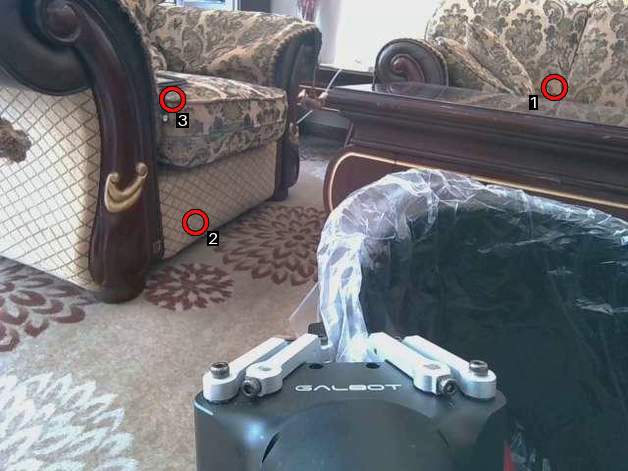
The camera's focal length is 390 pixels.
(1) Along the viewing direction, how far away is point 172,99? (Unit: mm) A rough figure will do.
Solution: about 855 mm
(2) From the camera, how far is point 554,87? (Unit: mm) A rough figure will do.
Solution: about 2013 mm
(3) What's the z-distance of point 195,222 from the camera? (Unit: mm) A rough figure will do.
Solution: about 1091 mm
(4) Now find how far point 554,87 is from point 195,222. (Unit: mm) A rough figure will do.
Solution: about 1985 mm
